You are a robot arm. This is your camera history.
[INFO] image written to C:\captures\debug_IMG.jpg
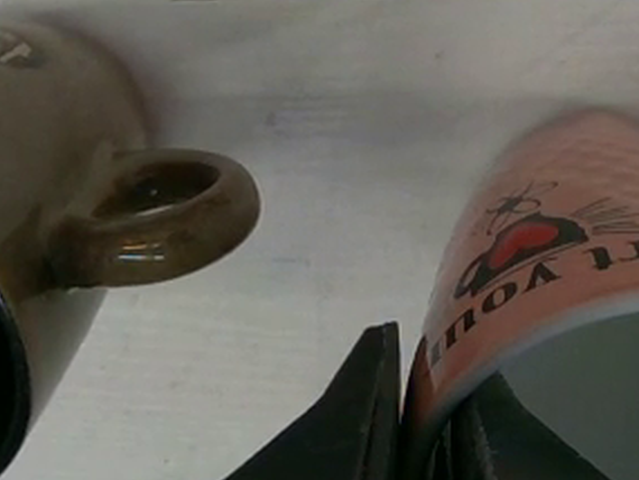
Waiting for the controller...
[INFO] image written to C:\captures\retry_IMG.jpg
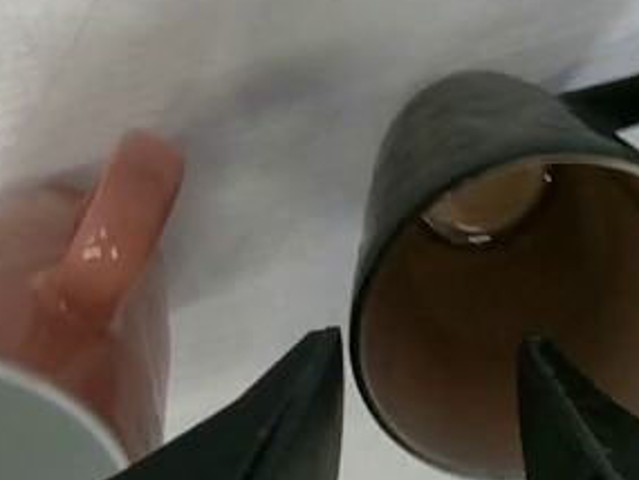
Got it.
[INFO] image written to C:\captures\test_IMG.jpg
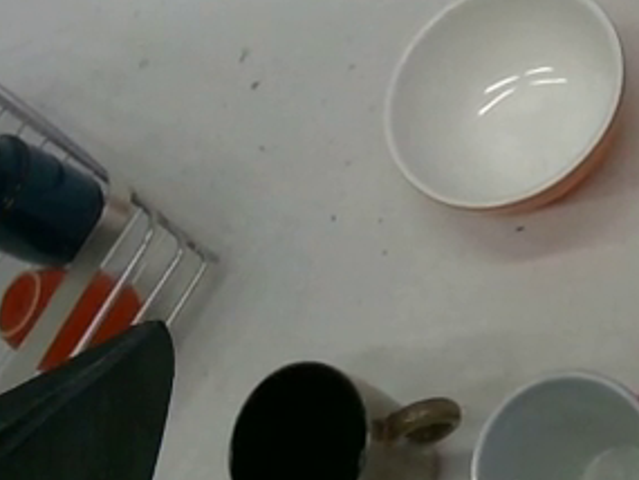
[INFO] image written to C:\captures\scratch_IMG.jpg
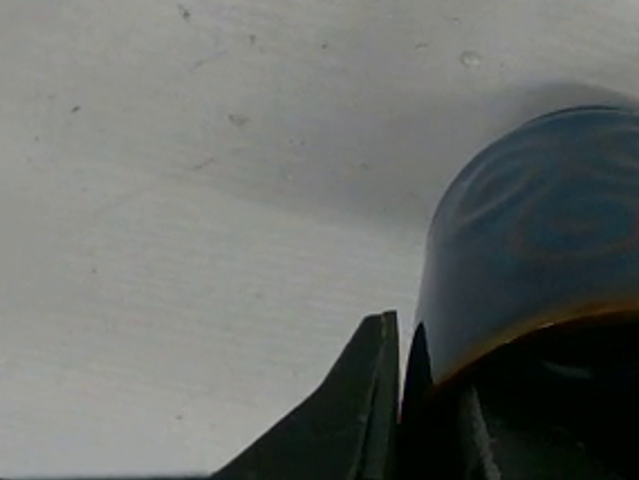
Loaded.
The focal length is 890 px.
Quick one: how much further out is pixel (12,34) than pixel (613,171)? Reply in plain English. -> It's 5 cm farther away.
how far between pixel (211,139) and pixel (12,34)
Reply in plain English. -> Close to 4 cm.
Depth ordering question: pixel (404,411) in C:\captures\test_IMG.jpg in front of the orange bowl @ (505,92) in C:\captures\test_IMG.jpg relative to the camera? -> Yes.
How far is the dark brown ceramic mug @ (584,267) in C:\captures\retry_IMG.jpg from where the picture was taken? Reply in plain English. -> It's roughly 19 cm from the lens.
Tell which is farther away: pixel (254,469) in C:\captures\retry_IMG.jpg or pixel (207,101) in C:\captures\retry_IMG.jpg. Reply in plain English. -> That's pixel (207,101) in C:\captures\retry_IMG.jpg.
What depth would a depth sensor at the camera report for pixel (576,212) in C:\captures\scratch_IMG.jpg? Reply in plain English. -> Around 13 cm.
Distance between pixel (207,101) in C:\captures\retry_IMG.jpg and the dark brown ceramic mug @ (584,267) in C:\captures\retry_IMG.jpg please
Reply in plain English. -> Approximately 10 cm.
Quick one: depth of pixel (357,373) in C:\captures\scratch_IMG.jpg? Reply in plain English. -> Somewhere near 12 cm.
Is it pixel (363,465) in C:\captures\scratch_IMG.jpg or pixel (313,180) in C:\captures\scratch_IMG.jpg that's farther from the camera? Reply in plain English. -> The farther one is pixel (313,180) in C:\captures\scratch_IMG.jpg.
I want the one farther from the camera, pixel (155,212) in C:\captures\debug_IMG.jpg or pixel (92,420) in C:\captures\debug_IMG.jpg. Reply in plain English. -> Pixel (92,420) in C:\captures\debug_IMG.jpg is further.
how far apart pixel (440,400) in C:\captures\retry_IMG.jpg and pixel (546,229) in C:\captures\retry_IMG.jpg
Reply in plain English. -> Estimated: 6 cm.
